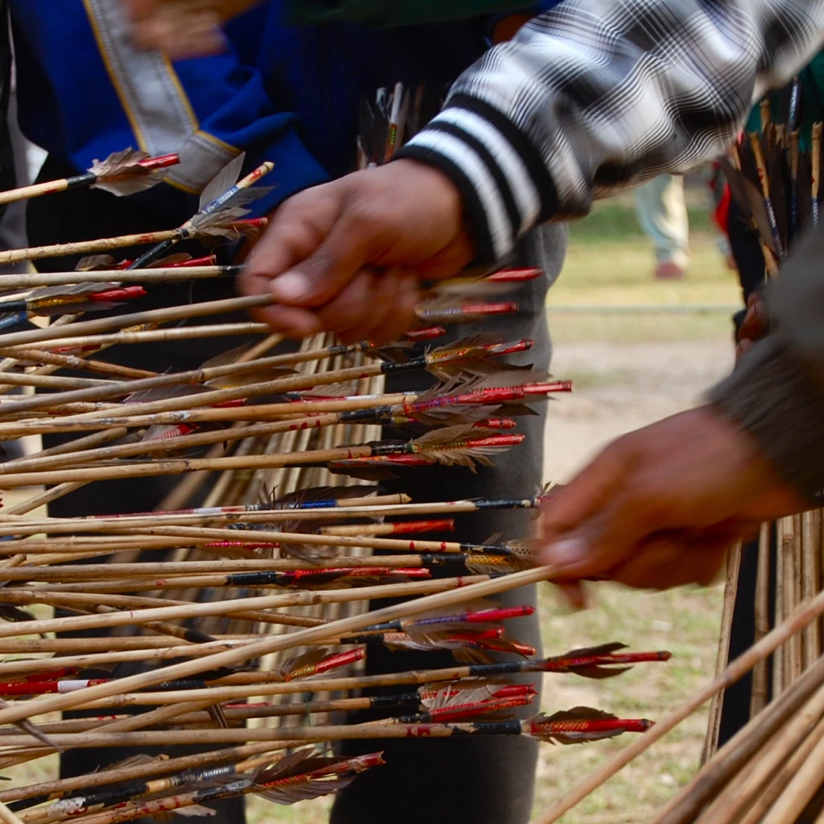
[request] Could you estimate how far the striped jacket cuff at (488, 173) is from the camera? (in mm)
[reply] 1584 mm.
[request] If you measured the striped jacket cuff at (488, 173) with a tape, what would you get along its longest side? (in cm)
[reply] 8.3 cm.
